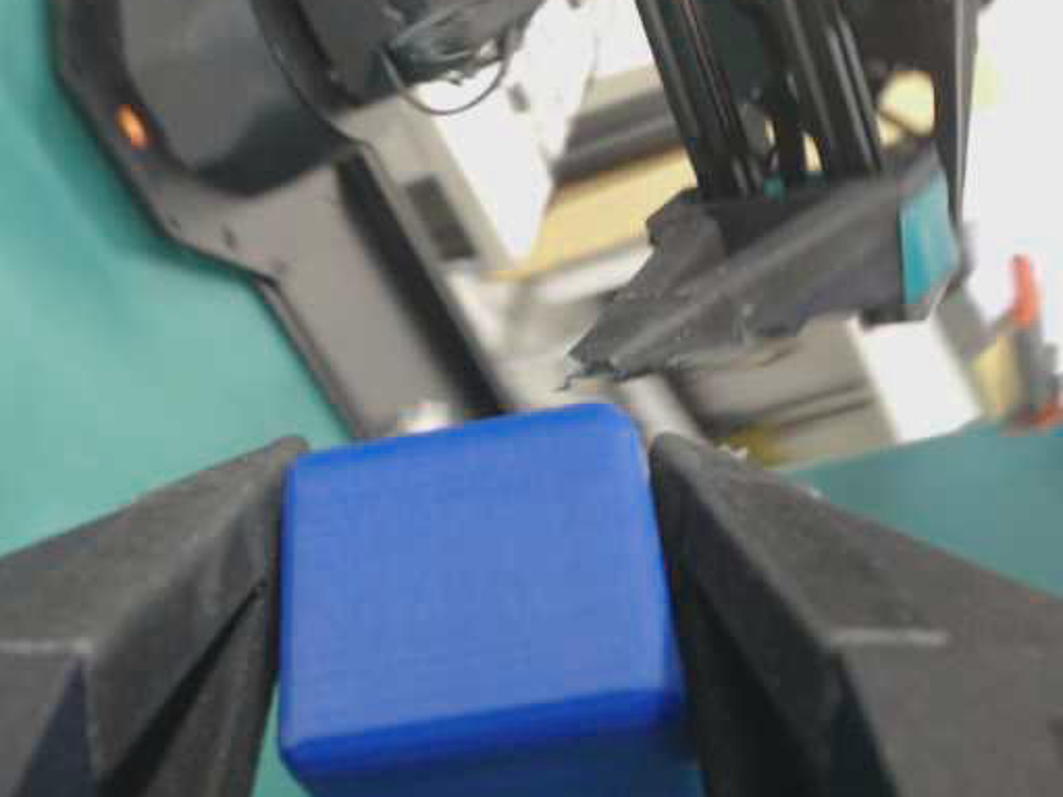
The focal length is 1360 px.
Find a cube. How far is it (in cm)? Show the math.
Location: (475, 633)
Opposite edges: (278, 679), (670, 615)
Size in the image = sqrt((670 - 278)^2 + (679 - 615)^2) = 397 px
Actual size ≈ 3.6 cm
Depth = focal length * actual size / size in the image = 1360 * 3.6 / 397 = 12.3 cm
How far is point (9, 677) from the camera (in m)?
0.086
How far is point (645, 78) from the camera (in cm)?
174.4
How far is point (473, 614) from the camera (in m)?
0.124
